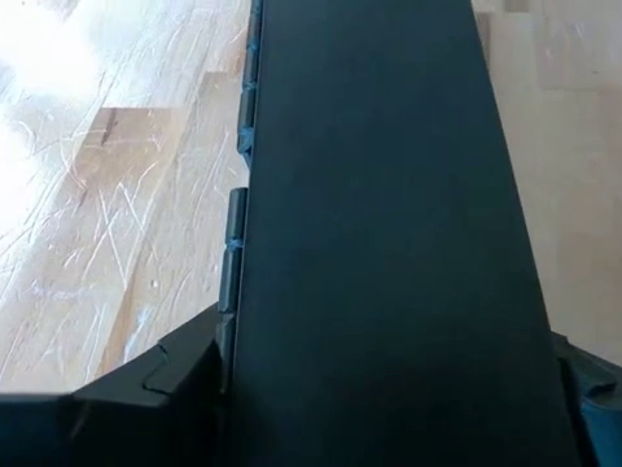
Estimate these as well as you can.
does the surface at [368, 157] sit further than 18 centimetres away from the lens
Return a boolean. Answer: false
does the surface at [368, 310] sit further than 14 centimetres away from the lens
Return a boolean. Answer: false
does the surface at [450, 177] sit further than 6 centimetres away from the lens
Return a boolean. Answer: true
